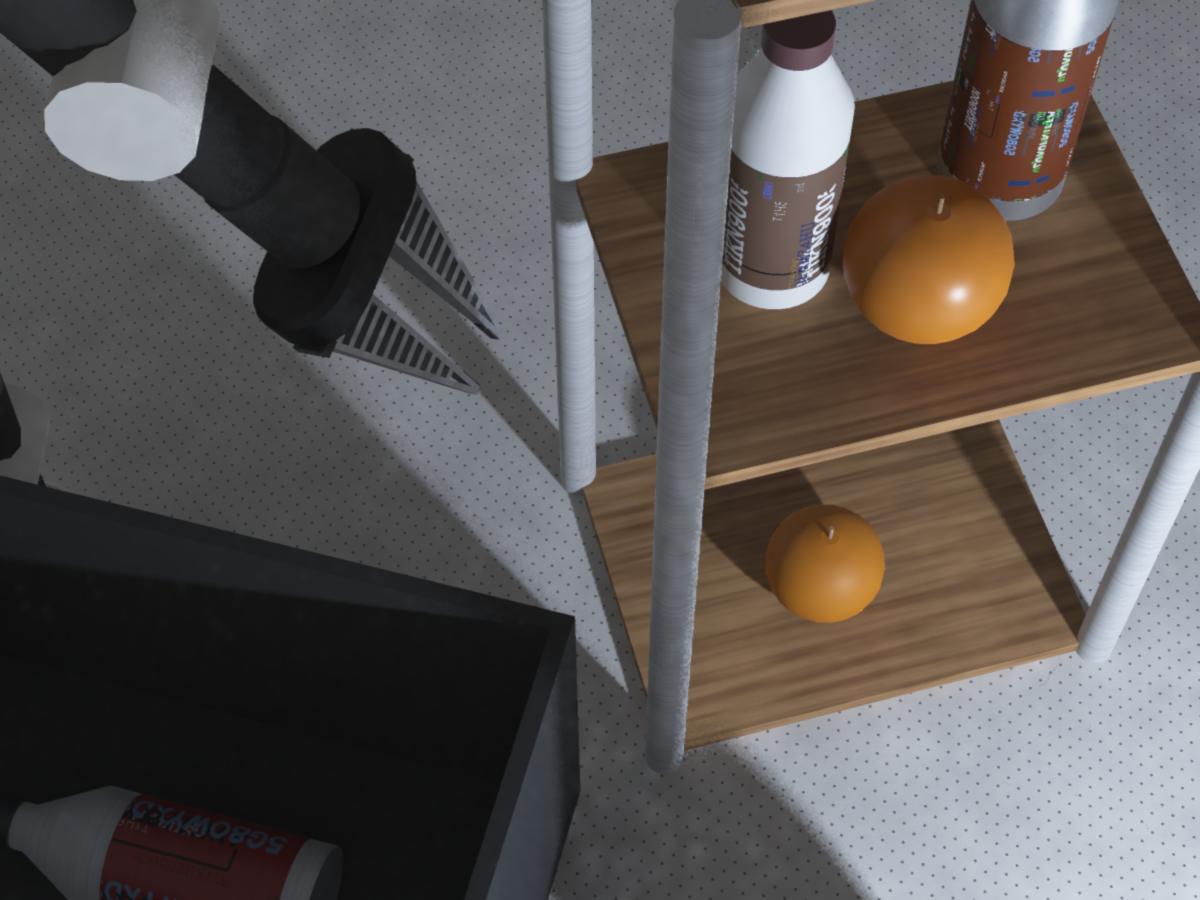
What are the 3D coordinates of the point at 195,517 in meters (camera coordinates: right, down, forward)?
(-0.249, 0.042, 1.260)

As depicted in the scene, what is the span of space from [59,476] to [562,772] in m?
0.409

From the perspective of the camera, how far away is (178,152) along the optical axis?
2.674 feet

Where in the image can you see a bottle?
(786, 164)

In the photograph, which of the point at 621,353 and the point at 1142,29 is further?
the point at 1142,29

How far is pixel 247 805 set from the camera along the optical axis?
1159 millimetres

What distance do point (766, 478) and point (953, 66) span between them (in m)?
0.375

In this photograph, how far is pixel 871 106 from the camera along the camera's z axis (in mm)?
1028

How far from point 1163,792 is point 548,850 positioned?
14.07 inches

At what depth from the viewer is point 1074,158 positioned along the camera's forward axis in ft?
3.315

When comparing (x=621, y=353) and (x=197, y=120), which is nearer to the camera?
(x=197, y=120)

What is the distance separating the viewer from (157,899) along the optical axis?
107.4 cm

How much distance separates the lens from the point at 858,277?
36.16 inches

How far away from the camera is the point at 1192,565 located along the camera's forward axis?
1240 millimetres

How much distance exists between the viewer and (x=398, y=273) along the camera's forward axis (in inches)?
53.42

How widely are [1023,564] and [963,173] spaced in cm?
33.3

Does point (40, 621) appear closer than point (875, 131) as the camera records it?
No

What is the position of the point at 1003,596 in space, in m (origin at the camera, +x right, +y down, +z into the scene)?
(0.240, 0.087, 1.219)
